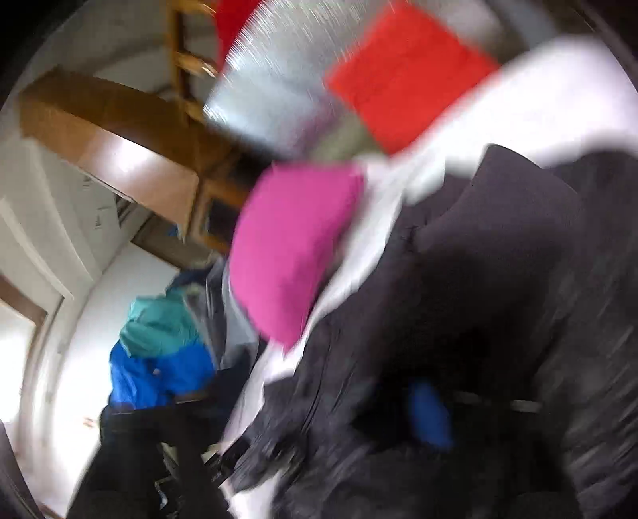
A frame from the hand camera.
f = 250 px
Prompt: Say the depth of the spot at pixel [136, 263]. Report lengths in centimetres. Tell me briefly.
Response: From the viewpoint of this photo, the spot at pixel [136, 263] is 346.6 cm away.

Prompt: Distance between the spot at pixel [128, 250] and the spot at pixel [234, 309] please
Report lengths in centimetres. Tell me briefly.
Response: distance from the spot at pixel [128, 250] to the spot at pixel [234, 309] is roughly 438.9 cm

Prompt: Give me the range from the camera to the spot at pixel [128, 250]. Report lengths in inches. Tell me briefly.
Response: From the viewpoint of this photo, the spot at pixel [128, 250] is 137.2 in away.

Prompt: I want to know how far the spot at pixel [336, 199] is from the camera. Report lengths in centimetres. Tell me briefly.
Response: The z-distance from the camera to the spot at pixel [336, 199] is 37.8 cm.

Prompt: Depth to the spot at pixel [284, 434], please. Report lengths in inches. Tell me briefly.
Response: The spot at pixel [284, 434] is at a depth of 11.0 in.

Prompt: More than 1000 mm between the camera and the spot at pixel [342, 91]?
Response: no

